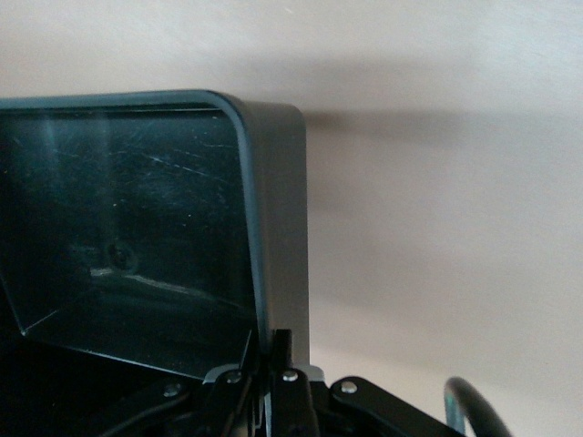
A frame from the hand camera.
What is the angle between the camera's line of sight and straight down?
roughly 32°

